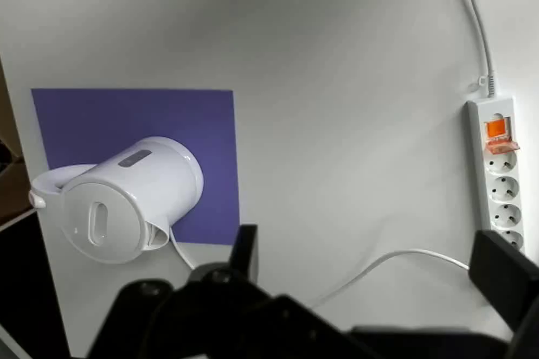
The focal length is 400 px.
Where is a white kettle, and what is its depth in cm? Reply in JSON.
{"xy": [127, 201], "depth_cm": 50.7}
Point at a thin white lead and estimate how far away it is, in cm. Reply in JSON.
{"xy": [415, 251], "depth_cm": 65.2}
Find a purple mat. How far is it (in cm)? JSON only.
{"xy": [209, 119], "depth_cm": 61.4}
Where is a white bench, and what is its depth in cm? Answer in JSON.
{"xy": [333, 119], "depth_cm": 59.0}
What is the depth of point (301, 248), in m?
0.678
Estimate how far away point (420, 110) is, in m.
0.569
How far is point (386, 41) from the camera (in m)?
0.542
